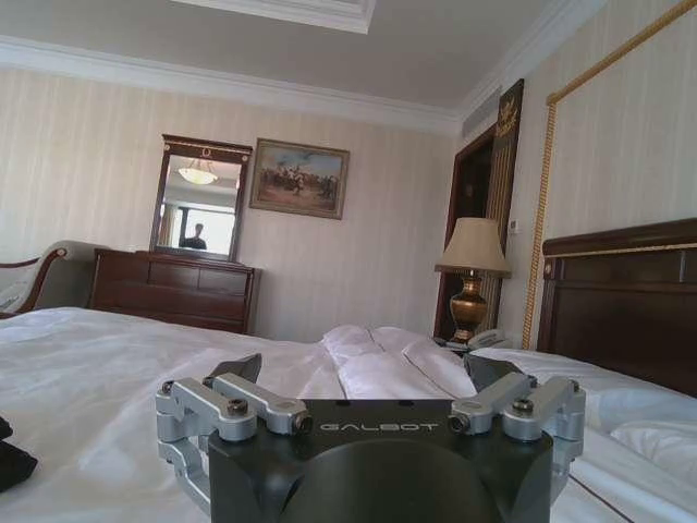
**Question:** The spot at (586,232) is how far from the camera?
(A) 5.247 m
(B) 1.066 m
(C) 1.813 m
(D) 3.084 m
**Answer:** C

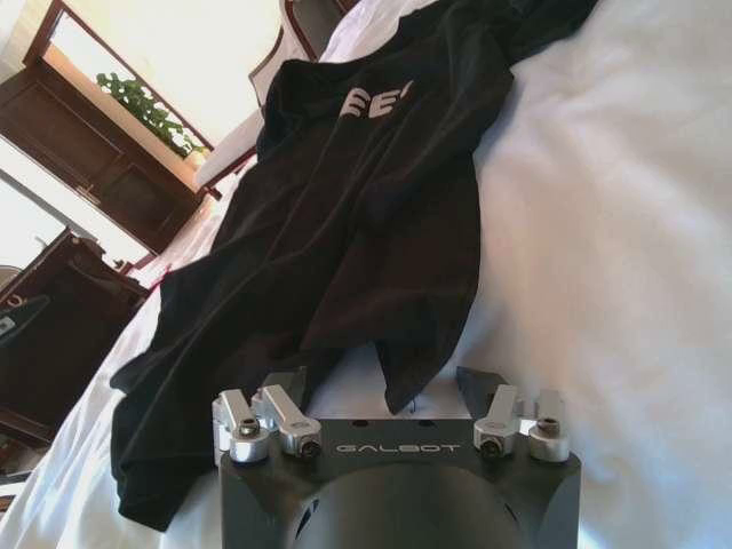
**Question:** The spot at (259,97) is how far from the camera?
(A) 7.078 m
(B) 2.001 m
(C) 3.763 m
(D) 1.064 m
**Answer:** C

